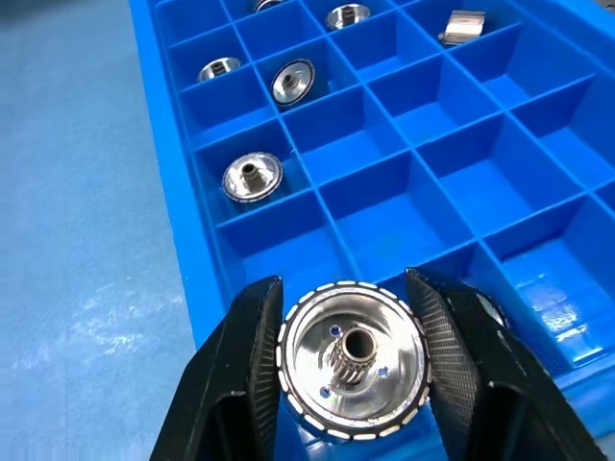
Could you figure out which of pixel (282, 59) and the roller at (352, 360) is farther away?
pixel (282, 59)
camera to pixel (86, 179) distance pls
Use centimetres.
27.8 cm
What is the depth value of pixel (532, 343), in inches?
5.6 in
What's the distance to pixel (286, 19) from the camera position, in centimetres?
28.3 cm
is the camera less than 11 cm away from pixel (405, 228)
no
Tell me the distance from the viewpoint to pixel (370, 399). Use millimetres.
88 mm
